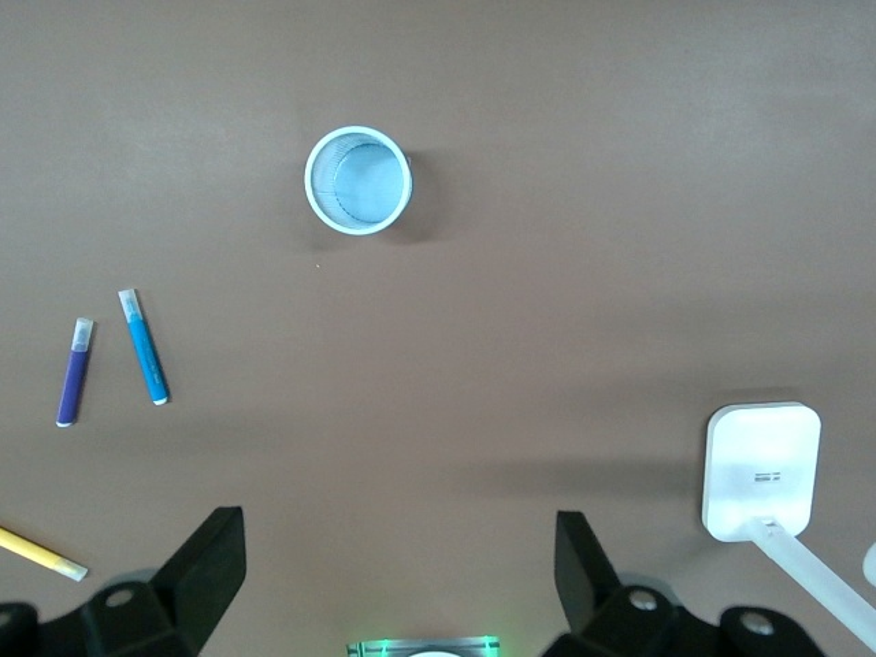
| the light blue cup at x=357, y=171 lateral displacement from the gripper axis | left by 7.0 cm |
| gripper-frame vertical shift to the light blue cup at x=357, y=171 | up by 17.6 cm |
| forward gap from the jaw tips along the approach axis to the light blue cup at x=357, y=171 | 39.4 cm |
